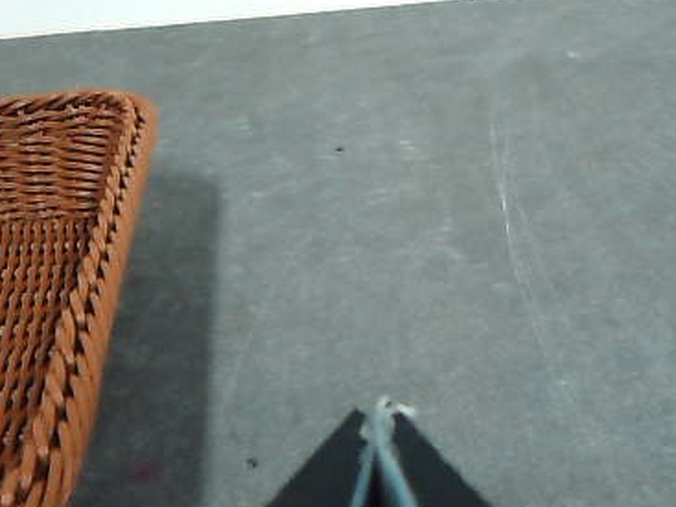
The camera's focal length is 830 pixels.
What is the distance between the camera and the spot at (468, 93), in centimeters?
55.4cm, roughly.
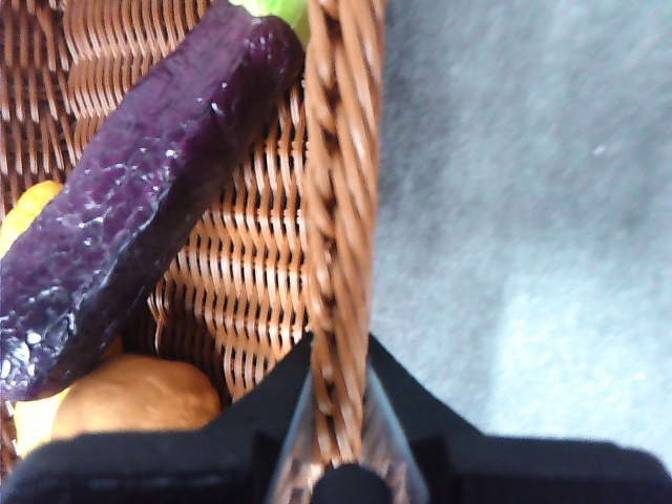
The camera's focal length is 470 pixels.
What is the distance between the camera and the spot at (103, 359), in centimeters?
16.3cm, roughly.
